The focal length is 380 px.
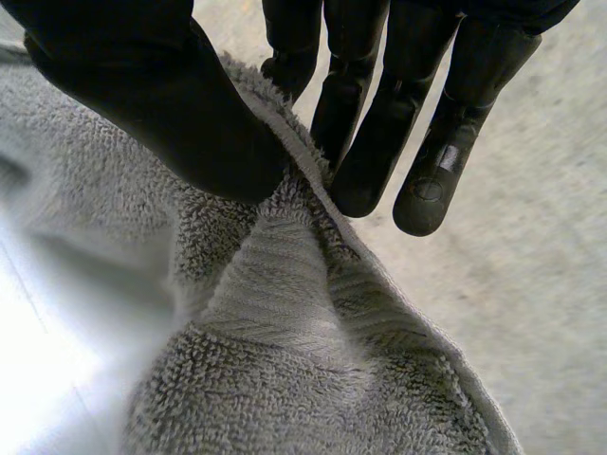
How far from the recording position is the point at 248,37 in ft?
2.619

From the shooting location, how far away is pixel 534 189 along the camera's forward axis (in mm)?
571

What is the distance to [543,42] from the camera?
1.778 ft

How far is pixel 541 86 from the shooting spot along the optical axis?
1.804 feet

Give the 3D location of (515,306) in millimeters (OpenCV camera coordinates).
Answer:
(352, 135, 607)

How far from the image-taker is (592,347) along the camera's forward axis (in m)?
0.560

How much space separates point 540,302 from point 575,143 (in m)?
0.248

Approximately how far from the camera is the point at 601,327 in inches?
21.67

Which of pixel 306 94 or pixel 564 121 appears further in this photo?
pixel 306 94

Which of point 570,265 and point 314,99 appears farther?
point 314,99

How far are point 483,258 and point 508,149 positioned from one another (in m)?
0.180

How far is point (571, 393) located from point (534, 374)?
5.3 cm

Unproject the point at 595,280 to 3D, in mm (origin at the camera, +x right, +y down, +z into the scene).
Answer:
(436, 82, 547)

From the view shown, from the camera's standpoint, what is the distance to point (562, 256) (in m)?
0.564

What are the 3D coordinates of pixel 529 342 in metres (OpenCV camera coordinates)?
(0.374, 0.193, 0.603)

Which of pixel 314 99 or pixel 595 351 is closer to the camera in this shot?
pixel 595 351

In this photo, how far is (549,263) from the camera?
1.884ft

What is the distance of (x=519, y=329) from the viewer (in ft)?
1.996

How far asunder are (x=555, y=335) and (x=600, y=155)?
10.98 inches

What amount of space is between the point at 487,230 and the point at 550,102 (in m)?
0.211

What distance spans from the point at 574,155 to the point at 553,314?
24.4cm
